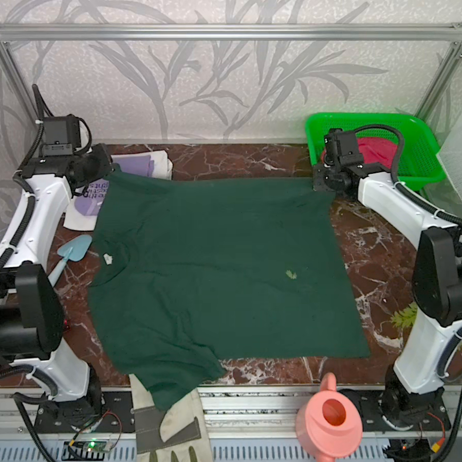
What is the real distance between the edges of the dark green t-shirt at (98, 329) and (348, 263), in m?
0.63
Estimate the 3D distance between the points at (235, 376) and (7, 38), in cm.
97.8
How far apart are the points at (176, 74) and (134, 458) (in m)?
0.91
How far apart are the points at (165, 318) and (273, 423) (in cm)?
30.4
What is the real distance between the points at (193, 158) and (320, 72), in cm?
45.9
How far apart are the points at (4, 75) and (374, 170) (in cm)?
97.1
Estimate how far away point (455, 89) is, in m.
1.06
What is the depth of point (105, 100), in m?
1.16
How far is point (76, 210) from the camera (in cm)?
102.4
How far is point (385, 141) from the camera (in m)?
1.22
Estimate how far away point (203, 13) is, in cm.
95.9
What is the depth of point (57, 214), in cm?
57.9
